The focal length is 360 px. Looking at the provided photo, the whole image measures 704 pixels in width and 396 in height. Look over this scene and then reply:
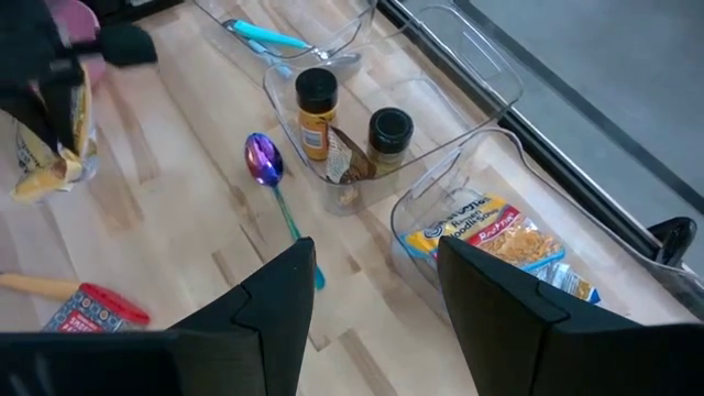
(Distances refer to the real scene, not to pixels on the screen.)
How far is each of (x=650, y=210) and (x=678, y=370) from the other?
182.6cm

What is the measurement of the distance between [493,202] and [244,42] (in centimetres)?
42.5

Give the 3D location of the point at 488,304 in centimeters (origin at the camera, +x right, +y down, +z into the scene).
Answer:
(3.2, 2.5, 8.3)

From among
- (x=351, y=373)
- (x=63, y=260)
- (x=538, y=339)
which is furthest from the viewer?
(x=63, y=260)

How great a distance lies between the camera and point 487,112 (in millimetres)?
499

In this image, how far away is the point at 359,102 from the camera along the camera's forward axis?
50.4 centimetres

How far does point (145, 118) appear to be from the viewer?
48.1 cm

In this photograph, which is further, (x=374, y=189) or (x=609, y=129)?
(x=609, y=129)

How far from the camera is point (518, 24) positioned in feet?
6.198

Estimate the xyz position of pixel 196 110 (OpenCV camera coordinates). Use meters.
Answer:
(-0.211, -0.116, 0.489)

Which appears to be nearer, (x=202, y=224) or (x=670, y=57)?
(x=202, y=224)

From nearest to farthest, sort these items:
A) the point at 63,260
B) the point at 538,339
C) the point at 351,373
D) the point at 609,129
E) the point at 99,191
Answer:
the point at 538,339, the point at 351,373, the point at 63,260, the point at 99,191, the point at 609,129

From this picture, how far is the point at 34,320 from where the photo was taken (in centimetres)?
36.9

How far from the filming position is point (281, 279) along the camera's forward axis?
7.7 centimetres

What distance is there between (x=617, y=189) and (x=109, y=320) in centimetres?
176.3

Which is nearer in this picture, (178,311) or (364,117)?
(178,311)

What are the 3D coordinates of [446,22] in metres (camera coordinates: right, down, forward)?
(0.152, -0.274, 0.568)

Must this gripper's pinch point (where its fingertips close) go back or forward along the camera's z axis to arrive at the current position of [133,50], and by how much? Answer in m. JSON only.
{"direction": "forward", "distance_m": 0.179}

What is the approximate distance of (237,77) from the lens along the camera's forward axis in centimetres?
51.7

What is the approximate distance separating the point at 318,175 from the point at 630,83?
77.60 inches

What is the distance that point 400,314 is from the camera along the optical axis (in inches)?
15.11

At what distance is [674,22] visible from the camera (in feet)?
6.303

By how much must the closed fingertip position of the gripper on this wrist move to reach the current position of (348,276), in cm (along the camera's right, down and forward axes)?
(-1.3, 7.2, 29.0)

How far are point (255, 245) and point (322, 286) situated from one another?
0.090m

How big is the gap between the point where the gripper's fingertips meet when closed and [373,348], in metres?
0.295

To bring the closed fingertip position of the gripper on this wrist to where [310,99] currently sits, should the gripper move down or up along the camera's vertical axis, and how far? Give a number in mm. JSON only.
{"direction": "up", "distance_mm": 115}

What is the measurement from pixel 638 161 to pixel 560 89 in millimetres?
463
